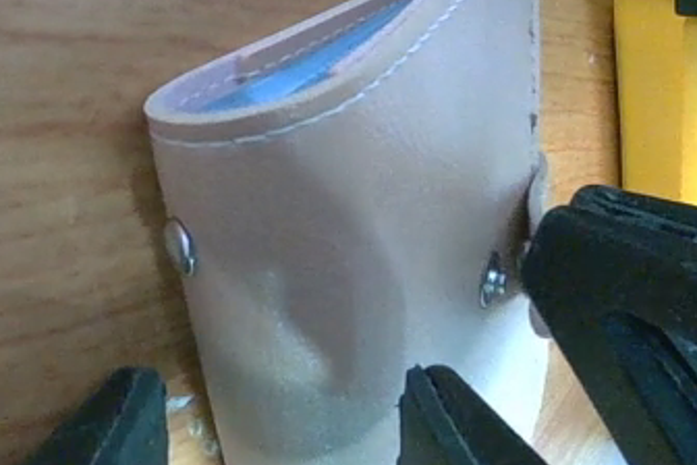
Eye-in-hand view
Up or down relative to the camera picture to get the arm pointing at the card holder near (345, 160)?
Answer: I'd say up.
What's the left-right separation from the fingertips to the card holder near (345, 160) (cm)?
Answer: Approximately 0.7 centimetres to the right.
How far is the card holder near (345, 160) beyond where the jaws currently end, along the gripper axis (cm)?
Answer: 0.7 centimetres more.
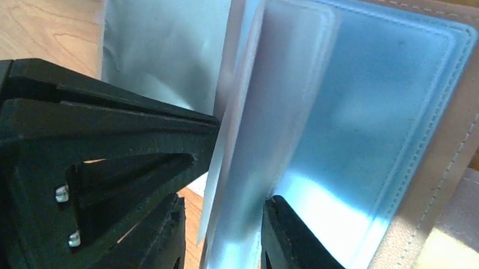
Up or down relative to the camera picture to get the arm pointing at the card holder near (343, 88)?
Answer: I'd say up.
What's the left-right separation from the fingertips to the card holder near (343, 88) (cm)?
Answer: Approximately 3.7 centimetres to the right.
How far is the card holder near (343, 88) beyond where the jaws currently end, along the gripper axis (cm)?
Answer: 2.3 centimetres more.
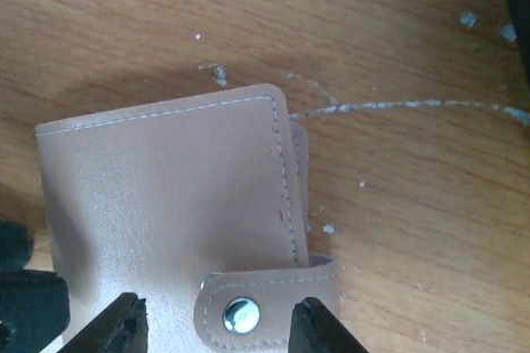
What's the left-right separation from the fingertips to the tan-brown leather-look card holder near (175, 198) (cm)?
Answer: Approximately 1.3 centimetres to the left.
How far is the tan-brown leather-look card holder near (175, 198) beyond where the jaws currently end, along the gripper axis (cm)?
Answer: 3.2 centimetres more.
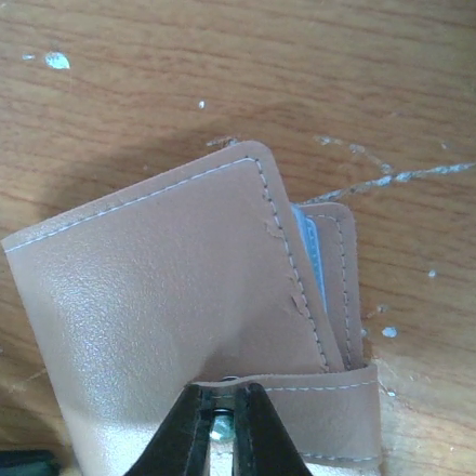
What's the left-right separation from the fingertips to the tan-brown leather-look card holder near (173, 281) (cm)?
Answer: Approximately 1.2 centimetres to the left.
How far is the tan-brown leather-look card holder near (173, 281) beyond where the jaws currently end, along the gripper axis (cm)?
Answer: 1.1 centimetres more.
